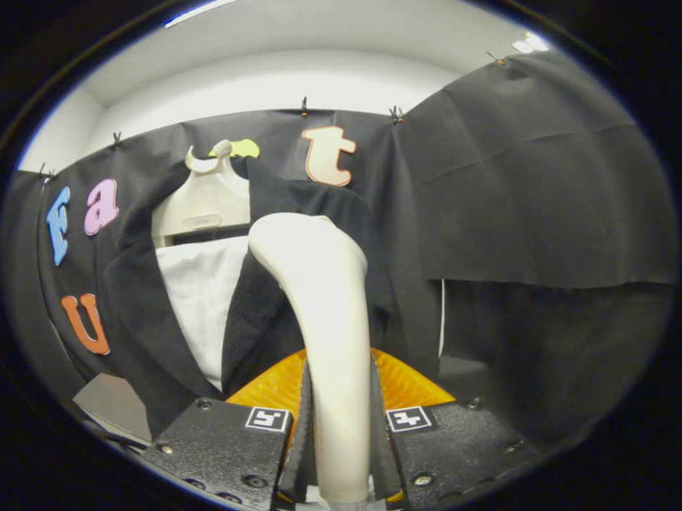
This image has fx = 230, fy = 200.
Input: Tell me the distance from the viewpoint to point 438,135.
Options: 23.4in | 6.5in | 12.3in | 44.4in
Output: 23.4in
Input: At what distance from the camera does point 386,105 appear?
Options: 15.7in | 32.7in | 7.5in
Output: 32.7in
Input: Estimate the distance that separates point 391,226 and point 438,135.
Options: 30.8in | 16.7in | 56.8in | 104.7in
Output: 16.7in
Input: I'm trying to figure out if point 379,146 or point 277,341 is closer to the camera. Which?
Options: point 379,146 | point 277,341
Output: point 277,341
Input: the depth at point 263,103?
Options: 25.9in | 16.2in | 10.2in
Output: 25.9in
